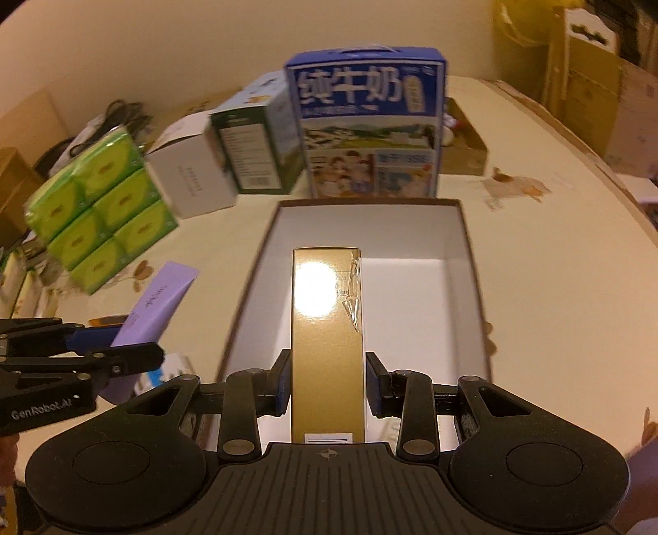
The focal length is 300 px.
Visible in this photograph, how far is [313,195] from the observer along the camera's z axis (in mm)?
550

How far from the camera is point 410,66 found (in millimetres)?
329

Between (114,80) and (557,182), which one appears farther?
(114,80)

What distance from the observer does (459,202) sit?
36.5 centimetres

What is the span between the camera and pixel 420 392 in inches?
3.21

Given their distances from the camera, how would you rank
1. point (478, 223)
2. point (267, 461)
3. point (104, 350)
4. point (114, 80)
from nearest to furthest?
point (267, 461) → point (104, 350) → point (478, 223) → point (114, 80)

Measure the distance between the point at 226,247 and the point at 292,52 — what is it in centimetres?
90.2

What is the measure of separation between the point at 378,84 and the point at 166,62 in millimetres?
1051

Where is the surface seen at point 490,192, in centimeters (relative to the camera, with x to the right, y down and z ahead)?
(33.2, -19.0, 54.6)

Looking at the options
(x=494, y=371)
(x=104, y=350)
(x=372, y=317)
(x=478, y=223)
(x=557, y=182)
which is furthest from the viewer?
(x=557, y=182)

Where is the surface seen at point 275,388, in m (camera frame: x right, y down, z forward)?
(-0.018, 0.035, 0.100)

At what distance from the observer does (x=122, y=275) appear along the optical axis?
1.830 feet

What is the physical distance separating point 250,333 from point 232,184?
40.0cm

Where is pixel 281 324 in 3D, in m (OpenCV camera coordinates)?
(-0.064, 0.055, 0.429)

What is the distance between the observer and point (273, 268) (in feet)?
1.318

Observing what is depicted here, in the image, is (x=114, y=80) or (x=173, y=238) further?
(x=114, y=80)

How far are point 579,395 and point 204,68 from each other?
1439 millimetres

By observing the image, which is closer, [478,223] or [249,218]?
[478,223]

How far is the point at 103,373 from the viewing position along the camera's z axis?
5.02 inches

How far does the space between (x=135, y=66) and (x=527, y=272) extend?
4.794ft

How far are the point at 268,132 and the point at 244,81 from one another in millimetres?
760

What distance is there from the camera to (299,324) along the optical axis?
130 mm

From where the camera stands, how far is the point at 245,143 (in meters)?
0.531
